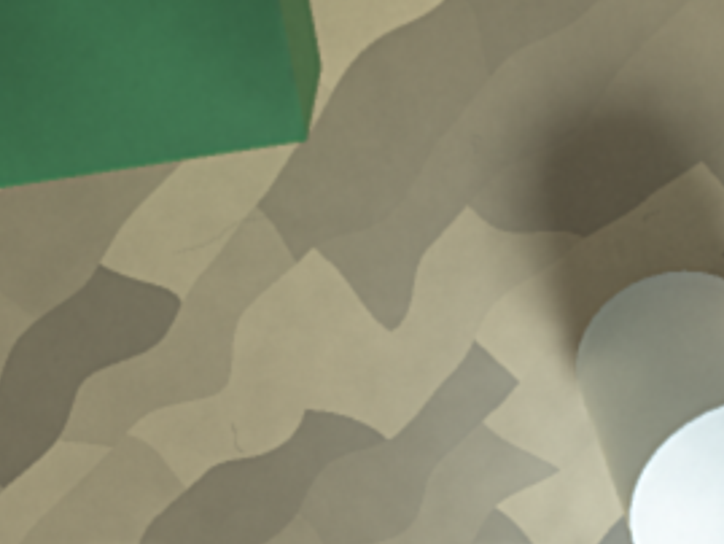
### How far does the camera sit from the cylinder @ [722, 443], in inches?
6 in.

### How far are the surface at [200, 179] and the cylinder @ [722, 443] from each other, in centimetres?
10 cm.

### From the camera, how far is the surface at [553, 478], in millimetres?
218 mm.

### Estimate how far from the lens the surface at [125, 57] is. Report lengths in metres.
0.14 m.

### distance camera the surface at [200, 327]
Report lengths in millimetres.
205 mm.

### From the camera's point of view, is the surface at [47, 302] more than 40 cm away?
Nope.

